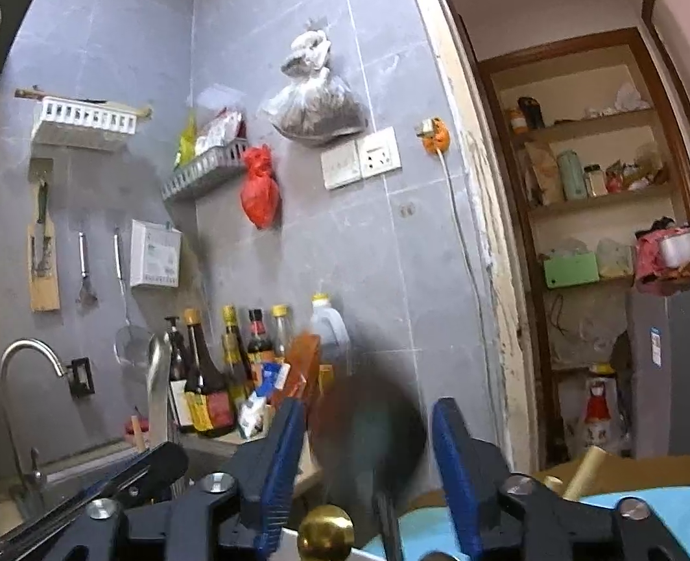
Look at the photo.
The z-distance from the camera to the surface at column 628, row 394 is 122.4 cm.
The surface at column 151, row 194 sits 95.7 cm from the camera.
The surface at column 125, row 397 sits 79.9 cm from the camera.
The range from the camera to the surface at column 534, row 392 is 66.2 cm.
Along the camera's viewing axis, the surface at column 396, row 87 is 73.2 cm out.
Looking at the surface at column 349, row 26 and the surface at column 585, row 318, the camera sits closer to the surface at column 349, row 26.
